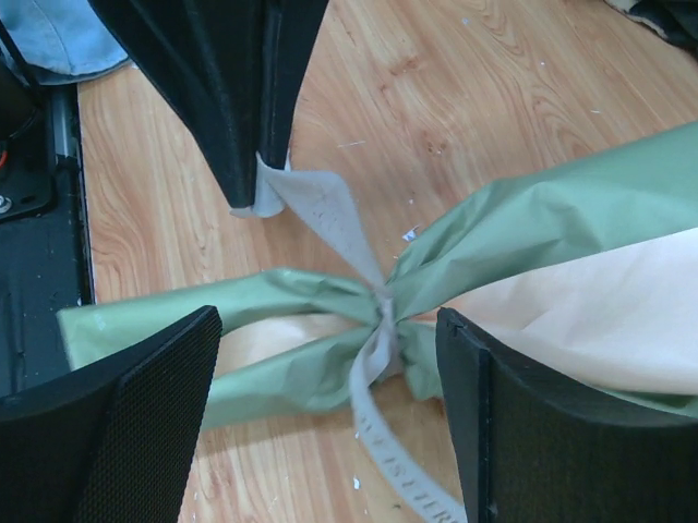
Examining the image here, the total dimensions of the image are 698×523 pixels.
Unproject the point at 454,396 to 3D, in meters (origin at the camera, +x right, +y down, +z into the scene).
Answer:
(0.028, 0.036, 0.124)

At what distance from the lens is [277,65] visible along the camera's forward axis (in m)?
0.123

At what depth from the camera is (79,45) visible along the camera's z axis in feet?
1.350

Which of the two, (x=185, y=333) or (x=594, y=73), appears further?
(x=594, y=73)

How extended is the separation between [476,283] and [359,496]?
0.137 meters

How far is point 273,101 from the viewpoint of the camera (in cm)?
13.0

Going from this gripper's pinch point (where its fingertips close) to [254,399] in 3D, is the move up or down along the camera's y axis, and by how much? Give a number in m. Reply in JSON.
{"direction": "down", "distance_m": 0.053}

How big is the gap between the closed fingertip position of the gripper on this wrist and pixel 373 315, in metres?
0.109

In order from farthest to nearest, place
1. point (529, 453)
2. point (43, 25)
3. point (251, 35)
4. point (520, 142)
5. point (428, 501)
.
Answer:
point (43, 25) → point (520, 142) → point (428, 501) → point (251, 35) → point (529, 453)

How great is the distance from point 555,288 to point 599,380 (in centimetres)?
4.6

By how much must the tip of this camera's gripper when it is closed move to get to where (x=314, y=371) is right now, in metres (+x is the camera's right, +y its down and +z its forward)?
(-0.011, 0.039, 0.099)

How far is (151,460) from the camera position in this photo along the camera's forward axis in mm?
97

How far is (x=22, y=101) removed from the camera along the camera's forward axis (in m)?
0.371

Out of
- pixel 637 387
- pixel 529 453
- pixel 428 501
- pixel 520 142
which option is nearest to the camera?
pixel 529 453

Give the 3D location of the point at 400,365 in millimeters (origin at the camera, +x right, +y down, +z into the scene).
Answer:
(29, 58, 264)

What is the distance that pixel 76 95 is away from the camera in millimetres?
415

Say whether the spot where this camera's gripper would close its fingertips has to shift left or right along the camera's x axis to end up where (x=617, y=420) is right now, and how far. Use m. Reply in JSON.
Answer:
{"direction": "right", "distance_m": 0.043}

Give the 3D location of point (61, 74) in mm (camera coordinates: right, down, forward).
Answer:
(-254, -165, 408)

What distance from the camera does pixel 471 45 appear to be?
0.417 m

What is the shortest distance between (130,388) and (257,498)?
0.212 metres

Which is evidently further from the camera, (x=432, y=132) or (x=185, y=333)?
(x=432, y=132)

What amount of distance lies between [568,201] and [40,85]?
0.432 m

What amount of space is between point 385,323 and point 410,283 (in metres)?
0.027

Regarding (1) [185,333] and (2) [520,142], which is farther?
(2) [520,142]

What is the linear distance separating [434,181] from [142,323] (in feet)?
0.740

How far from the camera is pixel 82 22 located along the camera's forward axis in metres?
0.416

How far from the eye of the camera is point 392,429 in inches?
11.02
